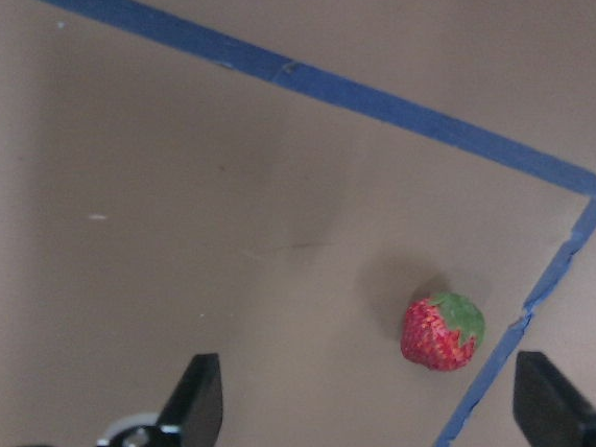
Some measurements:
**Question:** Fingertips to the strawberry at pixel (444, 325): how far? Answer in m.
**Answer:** About 0.046 meters

